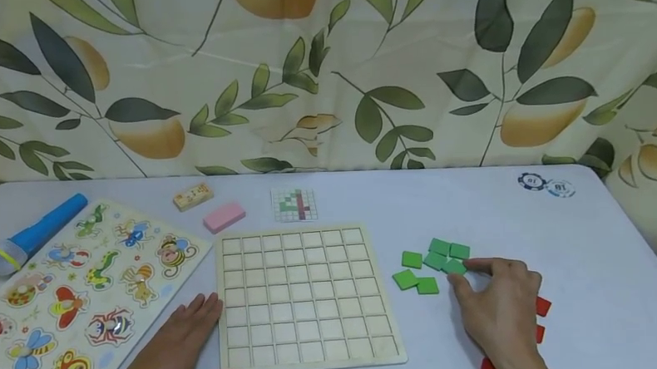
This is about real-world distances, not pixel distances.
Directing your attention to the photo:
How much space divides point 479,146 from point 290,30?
0.360 metres

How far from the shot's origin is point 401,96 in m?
0.579

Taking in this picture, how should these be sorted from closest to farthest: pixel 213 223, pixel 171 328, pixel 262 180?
pixel 171 328
pixel 213 223
pixel 262 180

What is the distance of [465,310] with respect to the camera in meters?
0.500

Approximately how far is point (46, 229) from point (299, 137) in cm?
41.1

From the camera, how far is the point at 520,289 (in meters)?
0.489

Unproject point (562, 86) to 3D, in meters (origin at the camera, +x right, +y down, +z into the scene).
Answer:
(0.297, -0.138, 0.614)

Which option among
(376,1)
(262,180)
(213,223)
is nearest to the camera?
(376,1)

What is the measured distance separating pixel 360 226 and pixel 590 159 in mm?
419

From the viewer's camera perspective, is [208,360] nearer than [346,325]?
Yes

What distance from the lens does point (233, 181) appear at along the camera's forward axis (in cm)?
64.7

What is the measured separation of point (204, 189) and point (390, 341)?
0.365 meters

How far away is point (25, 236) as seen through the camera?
0.502 m

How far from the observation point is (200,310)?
0.472 m

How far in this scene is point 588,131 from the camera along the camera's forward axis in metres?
0.716

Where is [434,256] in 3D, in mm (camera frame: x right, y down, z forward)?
(145, 112, 585)

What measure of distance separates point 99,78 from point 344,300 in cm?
44.6

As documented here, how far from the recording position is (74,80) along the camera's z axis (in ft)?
1.566

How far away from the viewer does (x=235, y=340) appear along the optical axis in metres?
0.462

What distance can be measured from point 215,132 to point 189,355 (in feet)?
1.139

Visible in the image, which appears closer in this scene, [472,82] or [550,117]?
[472,82]

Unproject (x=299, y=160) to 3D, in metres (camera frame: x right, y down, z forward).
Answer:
(-0.048, -0.043, 0.657)
